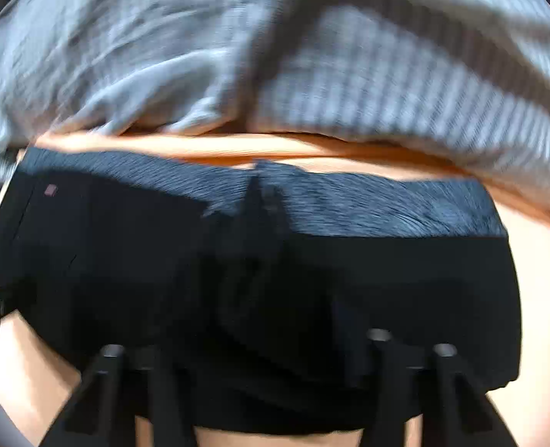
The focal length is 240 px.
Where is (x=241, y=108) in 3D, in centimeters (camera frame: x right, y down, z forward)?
(-2.7, -9.1, 17.2)

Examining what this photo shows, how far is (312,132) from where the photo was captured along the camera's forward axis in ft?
0.600

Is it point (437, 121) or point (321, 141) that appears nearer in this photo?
point (437, 121)

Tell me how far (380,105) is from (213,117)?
12.8cm

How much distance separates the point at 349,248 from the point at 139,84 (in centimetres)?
20.1

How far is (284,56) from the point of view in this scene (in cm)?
13.7

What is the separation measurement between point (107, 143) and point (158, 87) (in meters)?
0.086

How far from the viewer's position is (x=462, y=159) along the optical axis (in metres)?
0.155

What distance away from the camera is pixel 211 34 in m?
0.135

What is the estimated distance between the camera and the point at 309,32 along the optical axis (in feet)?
0.394

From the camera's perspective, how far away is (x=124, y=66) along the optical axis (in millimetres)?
135

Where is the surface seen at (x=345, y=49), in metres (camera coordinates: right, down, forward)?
(0.046, -0.116, 0.121)

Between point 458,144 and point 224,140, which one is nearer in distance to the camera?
point 458,144

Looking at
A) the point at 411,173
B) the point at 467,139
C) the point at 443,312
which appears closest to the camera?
the point at 443,312

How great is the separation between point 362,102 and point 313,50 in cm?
5.1

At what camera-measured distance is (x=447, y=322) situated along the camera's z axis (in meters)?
0.100

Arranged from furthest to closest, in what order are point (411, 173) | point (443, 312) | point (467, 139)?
point (411, 173) > point (467, 139) > point (443, 312)

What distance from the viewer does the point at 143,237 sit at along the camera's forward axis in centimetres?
13.4

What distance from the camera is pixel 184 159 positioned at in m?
0.190

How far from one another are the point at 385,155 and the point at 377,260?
0.116 meters

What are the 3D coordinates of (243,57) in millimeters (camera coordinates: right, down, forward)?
(-21, -107, 125)

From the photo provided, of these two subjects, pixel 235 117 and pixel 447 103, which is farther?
pixel 235 117

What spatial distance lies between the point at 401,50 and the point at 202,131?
0.564 ft
